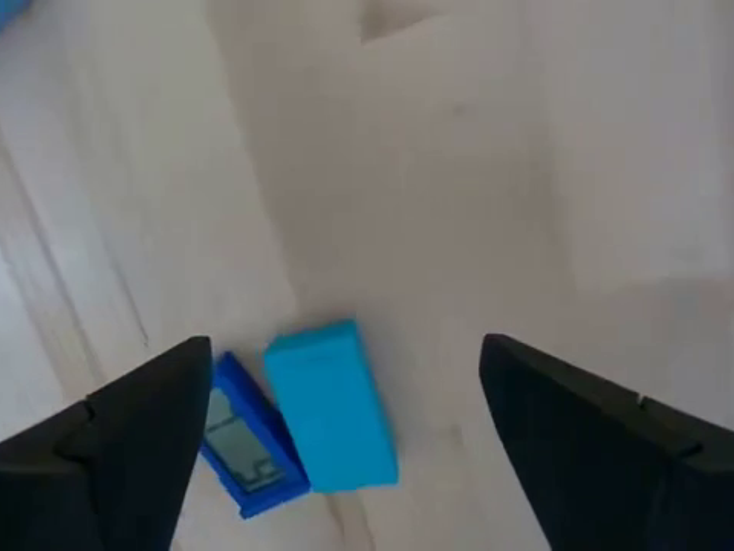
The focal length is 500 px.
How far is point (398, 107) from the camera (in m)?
0.16
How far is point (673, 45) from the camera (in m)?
0.14
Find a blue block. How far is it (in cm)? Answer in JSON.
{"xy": [318, 374], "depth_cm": 17.7}
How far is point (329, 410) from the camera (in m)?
0.18
